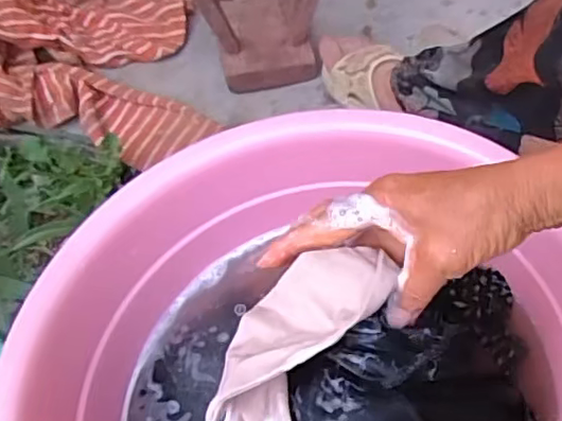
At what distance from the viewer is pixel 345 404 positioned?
1.155 feet

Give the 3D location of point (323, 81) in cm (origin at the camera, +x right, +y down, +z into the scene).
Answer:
(6.0, -17.1, 86.2)

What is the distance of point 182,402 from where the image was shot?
592 mm

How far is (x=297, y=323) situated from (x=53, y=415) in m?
0.26

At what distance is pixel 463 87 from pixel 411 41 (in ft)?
1.02

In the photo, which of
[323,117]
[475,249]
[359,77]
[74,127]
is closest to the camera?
[475,249]

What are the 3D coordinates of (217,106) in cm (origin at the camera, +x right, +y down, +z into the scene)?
(-8.1, -13.8, 89.0)

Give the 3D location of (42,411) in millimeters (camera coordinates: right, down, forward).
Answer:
(-186, 161, 524)

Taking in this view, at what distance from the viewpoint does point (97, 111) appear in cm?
86.3

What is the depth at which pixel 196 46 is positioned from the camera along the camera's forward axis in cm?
92.6

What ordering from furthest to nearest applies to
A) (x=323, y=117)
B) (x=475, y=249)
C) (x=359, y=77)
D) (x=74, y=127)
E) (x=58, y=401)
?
(x=74, y=127), (x=359, y=77), (x=323, y=117), (x=58, y=401), (x=475, y=249)

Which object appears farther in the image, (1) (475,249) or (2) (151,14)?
(2) (151,14)

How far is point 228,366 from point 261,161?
26.7 cm

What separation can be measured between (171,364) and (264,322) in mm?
261

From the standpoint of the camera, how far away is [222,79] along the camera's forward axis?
35.31 inches

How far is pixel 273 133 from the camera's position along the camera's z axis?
0.59 meters

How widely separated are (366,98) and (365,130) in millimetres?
211

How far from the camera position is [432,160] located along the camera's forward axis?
0.57 meters

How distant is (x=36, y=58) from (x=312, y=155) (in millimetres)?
487

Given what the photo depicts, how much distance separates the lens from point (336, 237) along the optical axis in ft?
1.24

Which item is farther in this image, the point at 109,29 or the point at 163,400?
the point at 109,29

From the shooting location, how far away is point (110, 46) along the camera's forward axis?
36.44 inches

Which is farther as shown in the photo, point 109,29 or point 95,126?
point 109,29
